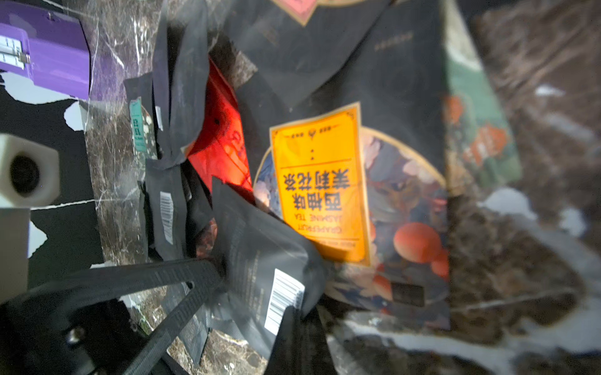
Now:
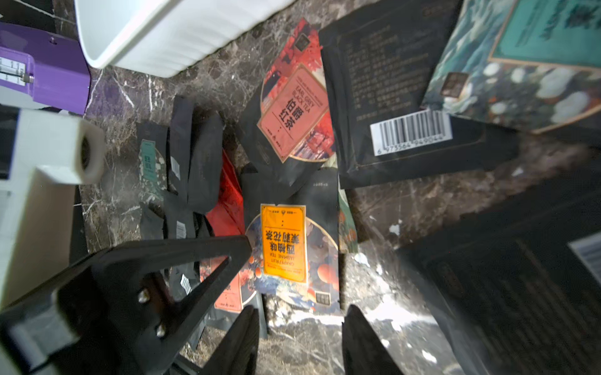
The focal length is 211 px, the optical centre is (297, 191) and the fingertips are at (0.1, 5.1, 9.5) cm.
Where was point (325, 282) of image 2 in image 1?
[412, 262]
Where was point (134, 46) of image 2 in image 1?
out of view
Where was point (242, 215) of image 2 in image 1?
[246, 157]
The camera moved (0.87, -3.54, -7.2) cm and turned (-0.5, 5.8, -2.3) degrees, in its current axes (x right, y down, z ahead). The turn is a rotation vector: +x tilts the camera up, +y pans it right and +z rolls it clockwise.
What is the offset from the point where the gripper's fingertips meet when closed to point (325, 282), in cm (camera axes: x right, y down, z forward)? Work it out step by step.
Match in image 1: (412, 262)
Lens distortion: small
Without the rotation = (412, 262) rotated by (0.5, -5.8, 2.3) degrees = (383, 261)
Disparity in x = 383 - 325 = 58 px
Pixels from centre = 383 - 297 = 86 px
Depth = (focal length * move right - pixels from centre * move ahead) / disparity = (211 * 0.87 - 86 * (-7.2)) / 58 = (183.57 - (-619.2)) / 58 = 802.77 / 58 = 13.8 cm
Right of the camera ≈ 1.8 cm
Down from the camera ≈ 5.6 cm
From the fingertips = (right, down, depth) - fingertips = (1.8, 5.6, 13.8) - (0.1, 5.1, 9.5) = (1.7, 0.5, 4.3) cm
Between the fingers? no
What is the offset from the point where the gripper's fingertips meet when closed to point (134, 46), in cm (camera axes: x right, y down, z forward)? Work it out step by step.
Match in image 1: out of view, so can't triangulate
Depth by eye ≈ 15.1 cm
Right of the camera ≈ -11.7 cm
Down from the camera ≈ -9.8 cm
From the fingertips = (right, down, depth) - fingertips = (-11.7, -9.8, 15.1) - (0.1, 5.1, 9.5) = (-11.8, -14.9, 5.6) cm
Between the fingers? no
